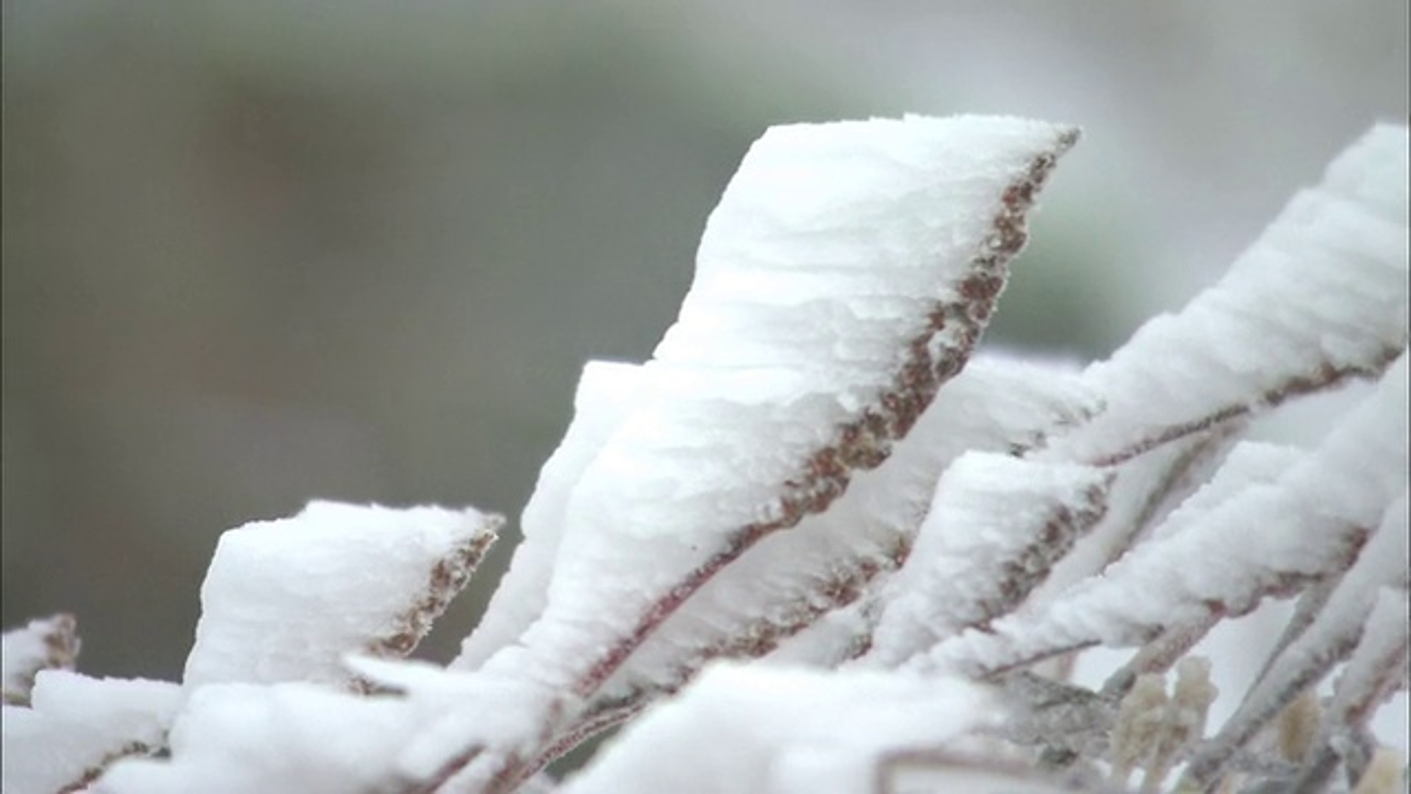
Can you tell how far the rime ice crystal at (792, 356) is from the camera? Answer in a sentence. The camera is separated from the rime ice crystal at (792, 356) by 33.9 centimetres.
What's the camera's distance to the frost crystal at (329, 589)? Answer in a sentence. The scene depth at the frost crystal at (329, 589) is 37.3 centimetres.
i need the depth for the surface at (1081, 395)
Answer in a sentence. The surface at (1081, 395) lies at roughly 35.1 centimetres from the camera.
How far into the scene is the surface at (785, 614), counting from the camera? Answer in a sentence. Seen from the camera, the surface at (785, 614) lies at a depth of 34.8 centimetres.
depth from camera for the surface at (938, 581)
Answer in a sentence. Relative to the camera, the surface at (938, 581) sits at a depth of 34.3 centimetres.
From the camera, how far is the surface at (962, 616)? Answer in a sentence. The surface at (962, 616) lies at roughly 34.3 centimetres from the camera.
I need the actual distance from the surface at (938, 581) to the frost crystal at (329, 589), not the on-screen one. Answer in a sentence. The frost crystal at (329, 589) lies at a distance from the surface at (938, 581) of about 9.1 centimetres.
